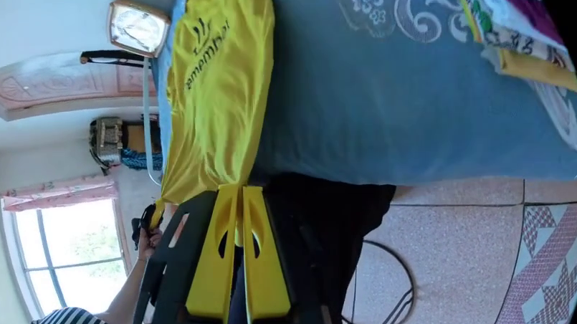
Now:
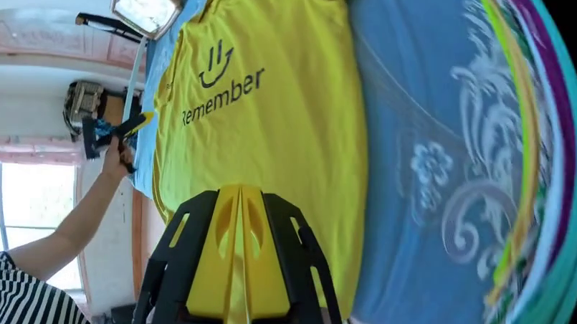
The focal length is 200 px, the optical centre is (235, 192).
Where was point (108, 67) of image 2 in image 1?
[121, 99]
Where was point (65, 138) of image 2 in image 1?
[97, 175]
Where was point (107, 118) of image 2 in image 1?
[132, 146]
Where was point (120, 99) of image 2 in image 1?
[139, 126]
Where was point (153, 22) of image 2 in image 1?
[150, 42]
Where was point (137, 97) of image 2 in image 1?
[155, 121]
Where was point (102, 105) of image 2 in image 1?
[124, 136]
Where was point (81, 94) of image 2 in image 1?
[103, 130]
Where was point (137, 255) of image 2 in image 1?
hidden
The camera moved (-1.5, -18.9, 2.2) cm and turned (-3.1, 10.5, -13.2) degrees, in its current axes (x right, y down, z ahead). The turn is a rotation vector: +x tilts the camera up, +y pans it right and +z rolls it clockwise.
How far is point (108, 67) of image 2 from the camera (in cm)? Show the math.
Same point in image 1: (121, 99)
Lens distortion: too large to triangulate
Depth by eye: about 185.6 cm
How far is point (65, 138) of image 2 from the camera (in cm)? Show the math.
Same point in image 1: (97, 175)
Lens distortion: too large to triangulate
Depth by eye: about 257.4 cm
